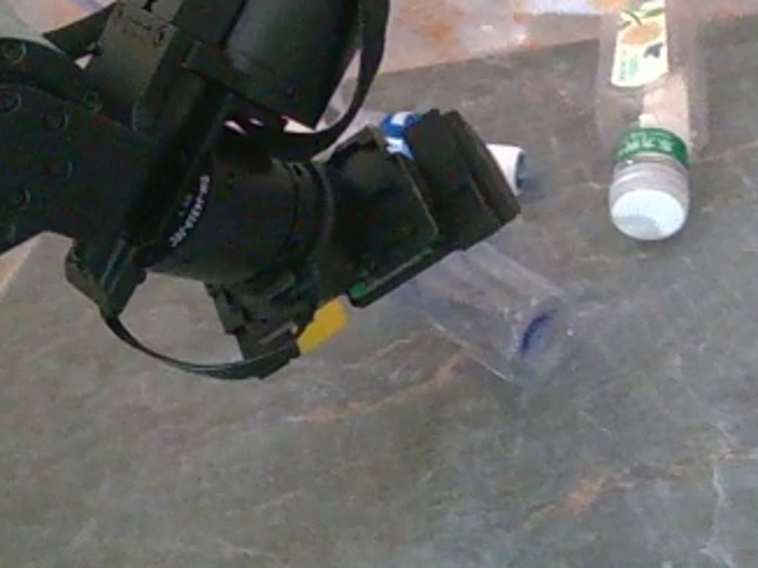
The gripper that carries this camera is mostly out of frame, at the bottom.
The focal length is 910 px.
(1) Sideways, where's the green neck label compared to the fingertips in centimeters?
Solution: 12.3 cm right
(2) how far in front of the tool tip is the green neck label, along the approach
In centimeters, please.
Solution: 38.4 cm
